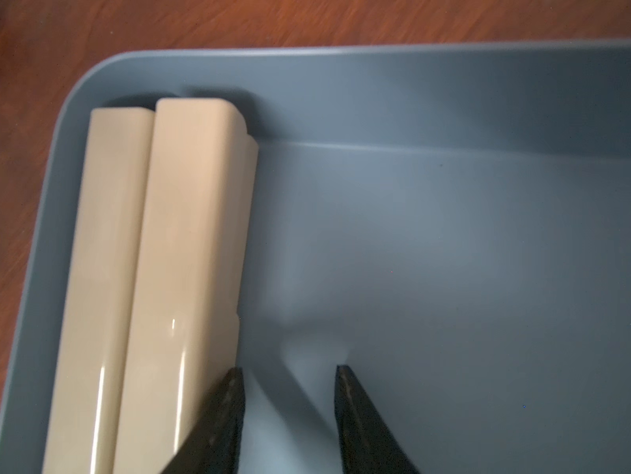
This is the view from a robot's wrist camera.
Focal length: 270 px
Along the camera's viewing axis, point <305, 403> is 4.0 inches out.
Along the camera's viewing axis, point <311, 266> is 4.2 inches out.
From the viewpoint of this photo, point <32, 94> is 5.4 inches away.
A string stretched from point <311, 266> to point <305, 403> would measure 1.9 inches.
